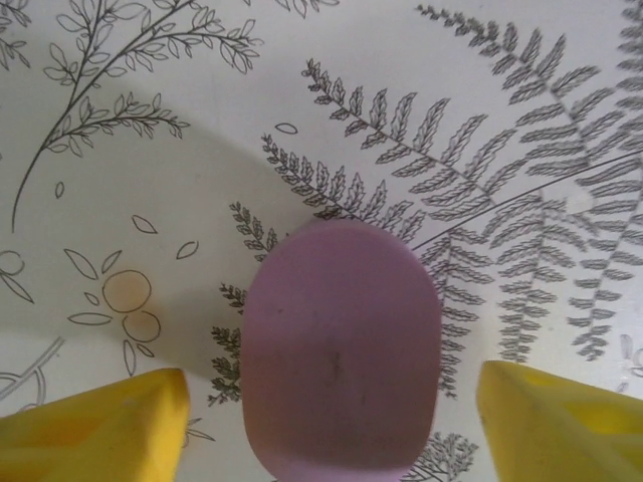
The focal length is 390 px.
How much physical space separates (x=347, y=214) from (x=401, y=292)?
0.089 ft

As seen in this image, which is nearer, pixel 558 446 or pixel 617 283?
pixel 558 446

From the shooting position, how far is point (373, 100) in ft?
0.30

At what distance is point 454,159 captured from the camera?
0.312 ft

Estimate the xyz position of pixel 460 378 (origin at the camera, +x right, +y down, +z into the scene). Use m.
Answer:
(0.036, 0.037, 0.105)

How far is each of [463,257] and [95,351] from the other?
10.0cm

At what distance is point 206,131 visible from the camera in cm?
9.4

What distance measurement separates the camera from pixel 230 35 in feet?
0.30

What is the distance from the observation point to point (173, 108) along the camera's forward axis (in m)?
0.09

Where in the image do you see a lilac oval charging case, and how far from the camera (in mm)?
(340,356), 77 mm

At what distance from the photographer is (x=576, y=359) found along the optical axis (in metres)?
0.10

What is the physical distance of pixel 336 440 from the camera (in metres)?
0.08

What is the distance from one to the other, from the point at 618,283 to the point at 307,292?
8.3cm

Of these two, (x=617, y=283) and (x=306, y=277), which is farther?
(x=617, y=283)

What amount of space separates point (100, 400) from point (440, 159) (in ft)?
0.29

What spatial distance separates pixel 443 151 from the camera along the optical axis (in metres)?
0.10

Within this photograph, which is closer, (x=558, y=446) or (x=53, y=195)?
(x=558, y=446)

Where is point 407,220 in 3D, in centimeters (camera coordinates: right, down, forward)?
(2.1, -0.5, 9.8)
